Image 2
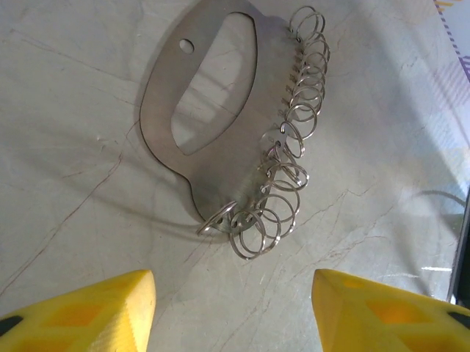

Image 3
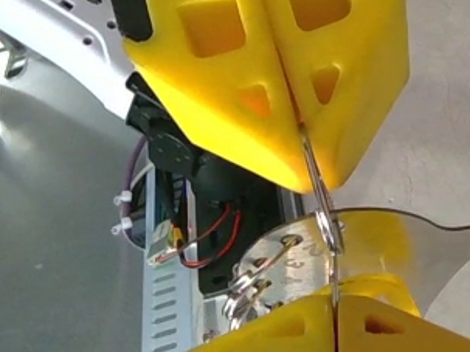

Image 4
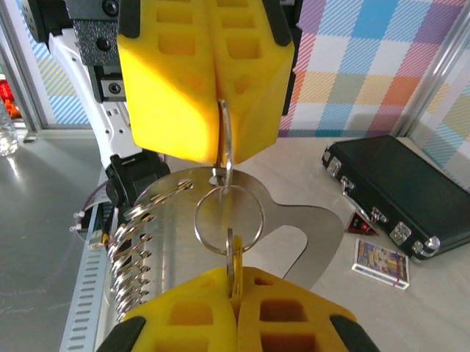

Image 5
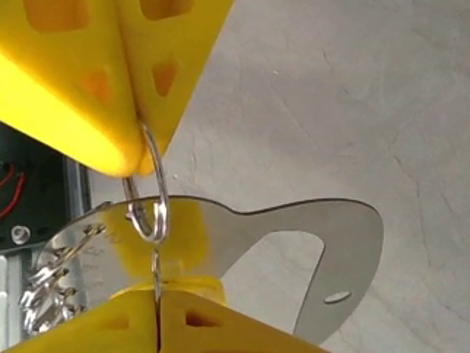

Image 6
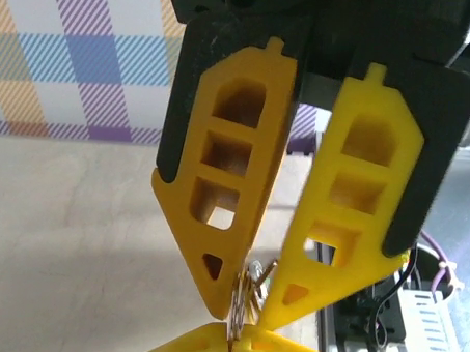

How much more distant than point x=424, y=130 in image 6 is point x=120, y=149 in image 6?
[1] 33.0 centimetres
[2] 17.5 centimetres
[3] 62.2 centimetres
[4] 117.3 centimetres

3

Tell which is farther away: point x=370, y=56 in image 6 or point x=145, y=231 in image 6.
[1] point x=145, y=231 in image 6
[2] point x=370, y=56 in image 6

1

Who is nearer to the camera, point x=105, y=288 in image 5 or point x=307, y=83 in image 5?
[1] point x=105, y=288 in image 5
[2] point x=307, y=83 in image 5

1

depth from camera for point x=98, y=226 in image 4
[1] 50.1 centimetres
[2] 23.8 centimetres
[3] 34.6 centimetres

1

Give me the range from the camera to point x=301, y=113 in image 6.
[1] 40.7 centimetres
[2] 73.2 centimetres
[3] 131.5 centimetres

2

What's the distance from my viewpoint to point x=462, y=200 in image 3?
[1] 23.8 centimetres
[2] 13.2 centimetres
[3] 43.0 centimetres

3

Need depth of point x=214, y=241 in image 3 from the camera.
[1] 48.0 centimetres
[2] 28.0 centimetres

1

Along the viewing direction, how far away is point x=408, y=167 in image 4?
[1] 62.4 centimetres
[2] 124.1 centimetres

1

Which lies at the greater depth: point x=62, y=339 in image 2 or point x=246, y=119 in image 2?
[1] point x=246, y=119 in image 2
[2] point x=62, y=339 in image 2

1

